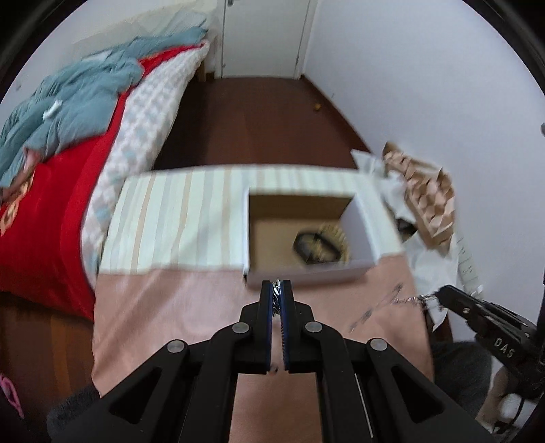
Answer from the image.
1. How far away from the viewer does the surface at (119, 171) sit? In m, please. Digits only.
0.353
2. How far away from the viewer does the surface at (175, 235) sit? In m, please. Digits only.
0.319
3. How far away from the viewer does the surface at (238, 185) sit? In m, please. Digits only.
0.386
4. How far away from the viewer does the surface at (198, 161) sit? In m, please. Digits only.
1.035
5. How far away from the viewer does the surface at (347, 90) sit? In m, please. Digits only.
1.225
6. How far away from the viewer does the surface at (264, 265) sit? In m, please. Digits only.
0.316
